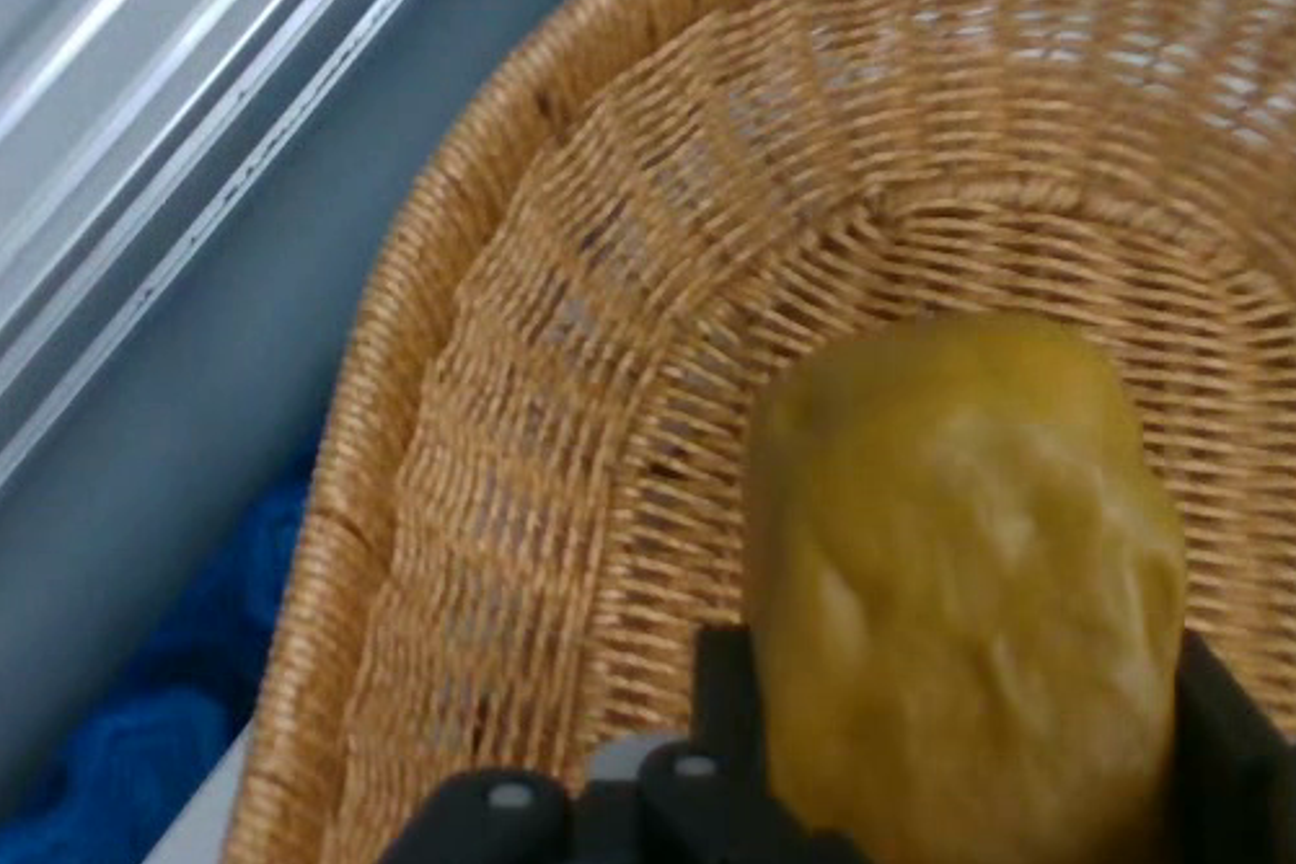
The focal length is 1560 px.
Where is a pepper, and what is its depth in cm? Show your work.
Position in the image: (966, 578)
Opposite edges: (754, 629), (1178, 629)
Span in the image = 1178 - 754 = 424 px
Actual span ≈ 4.1 cm
Distance from the camera = focal length × actual span / span in the image = 1560 × 4.1 / 424 = 15.1 cm
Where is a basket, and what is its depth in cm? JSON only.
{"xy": [1167, 99], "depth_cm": 33.8}
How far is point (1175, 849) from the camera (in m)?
0.153
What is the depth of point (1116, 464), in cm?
15.7
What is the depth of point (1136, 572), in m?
0.152
